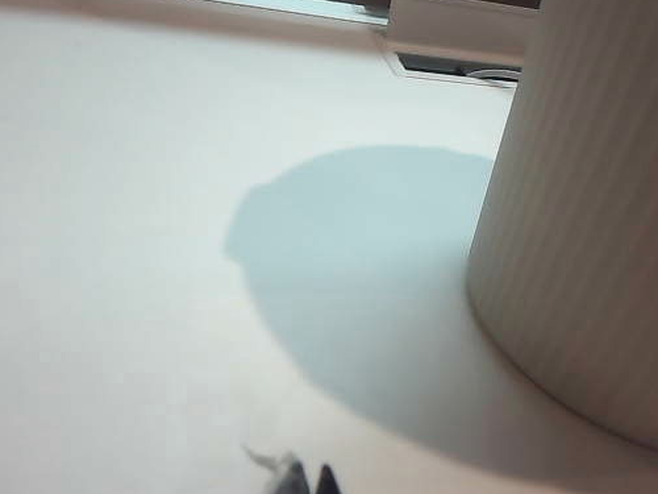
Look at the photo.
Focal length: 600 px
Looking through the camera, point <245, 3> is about 70 centimeters away.
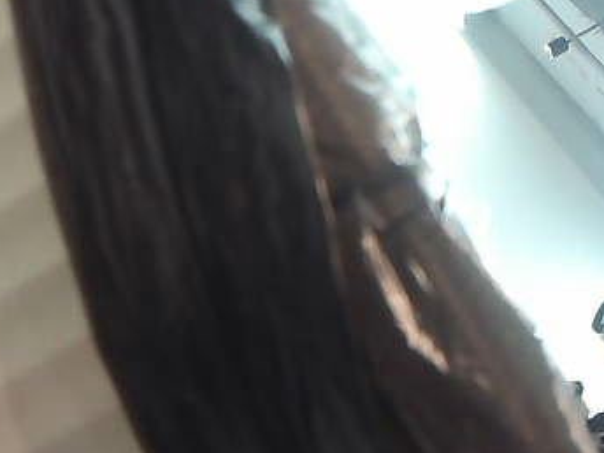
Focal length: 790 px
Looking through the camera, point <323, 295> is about 8 centimeters away.
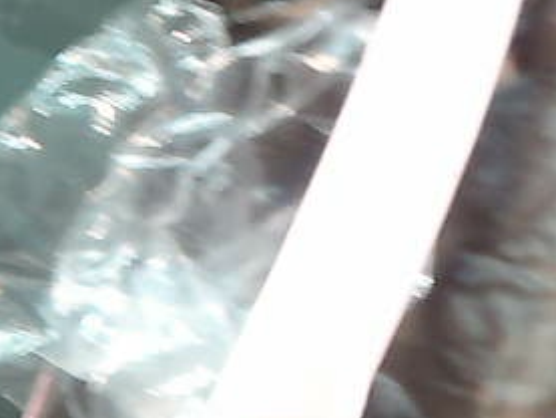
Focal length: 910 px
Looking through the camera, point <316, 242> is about 9 centimeters away.
